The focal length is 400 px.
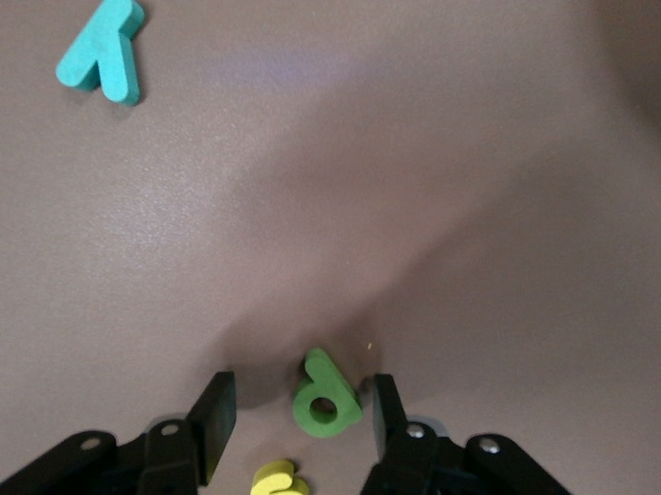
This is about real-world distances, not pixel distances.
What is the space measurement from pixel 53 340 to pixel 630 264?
0.224m

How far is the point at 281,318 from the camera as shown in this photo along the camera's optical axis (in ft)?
0.502

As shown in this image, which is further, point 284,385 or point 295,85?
point 284,385

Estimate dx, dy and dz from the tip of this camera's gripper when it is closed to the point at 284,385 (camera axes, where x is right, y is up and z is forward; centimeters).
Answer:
(-0.8, 0.6, -0.5)

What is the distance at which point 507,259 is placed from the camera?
14.9 centimetres

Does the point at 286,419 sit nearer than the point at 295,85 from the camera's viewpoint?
No

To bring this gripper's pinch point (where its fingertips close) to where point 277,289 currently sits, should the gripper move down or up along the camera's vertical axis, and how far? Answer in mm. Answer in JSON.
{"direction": "up", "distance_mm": 45}

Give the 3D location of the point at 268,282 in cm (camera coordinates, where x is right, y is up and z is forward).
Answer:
(-2.4, -1.2, 15.0)

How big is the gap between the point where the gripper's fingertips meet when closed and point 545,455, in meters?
0.103

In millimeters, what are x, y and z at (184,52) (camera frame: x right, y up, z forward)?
(-51, 67, 135)

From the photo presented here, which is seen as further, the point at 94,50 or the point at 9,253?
the point at 9,253

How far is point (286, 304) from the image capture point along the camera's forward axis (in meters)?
0.152

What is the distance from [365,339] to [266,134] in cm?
8.5

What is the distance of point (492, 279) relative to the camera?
15.0 centimetres

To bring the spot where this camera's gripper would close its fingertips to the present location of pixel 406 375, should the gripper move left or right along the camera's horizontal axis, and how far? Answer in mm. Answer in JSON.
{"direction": "right", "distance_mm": 40}

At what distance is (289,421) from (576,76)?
0.546ft

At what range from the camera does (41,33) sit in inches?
5.26

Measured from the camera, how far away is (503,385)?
159 millimetres

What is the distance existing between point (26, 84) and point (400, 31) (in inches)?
5.10

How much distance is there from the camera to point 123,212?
14.5cm

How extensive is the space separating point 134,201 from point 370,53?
0.098 m

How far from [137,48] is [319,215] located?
84 mm

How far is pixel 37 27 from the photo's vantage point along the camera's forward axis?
13.3cm

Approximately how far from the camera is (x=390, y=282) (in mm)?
150

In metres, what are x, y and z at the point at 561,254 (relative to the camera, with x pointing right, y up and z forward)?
(0.085, -0.002, 0.149)
